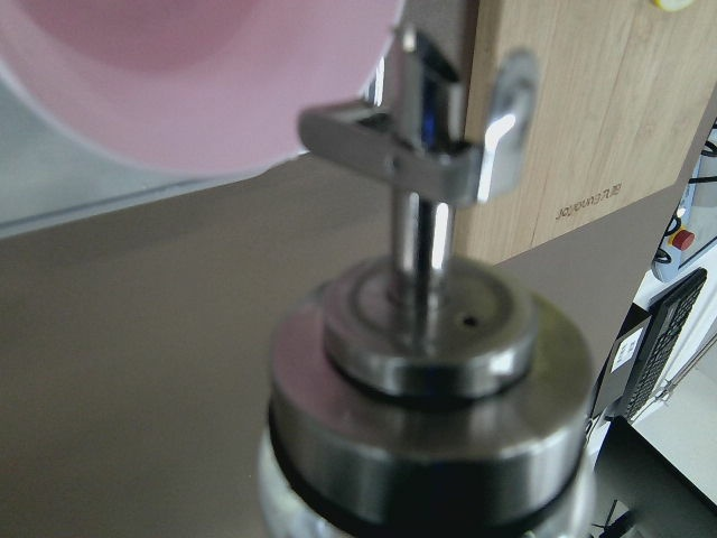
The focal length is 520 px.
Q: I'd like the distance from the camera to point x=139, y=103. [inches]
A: ~4.5 inches
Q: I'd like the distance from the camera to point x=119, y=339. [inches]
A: ~10.2 inches
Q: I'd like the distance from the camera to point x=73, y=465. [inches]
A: ~11.4 inches
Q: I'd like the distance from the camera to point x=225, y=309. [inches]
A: ~11.2 inches
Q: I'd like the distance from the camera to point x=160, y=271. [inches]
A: ~9.9 inches
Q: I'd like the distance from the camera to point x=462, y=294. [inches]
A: ~4.6 inches
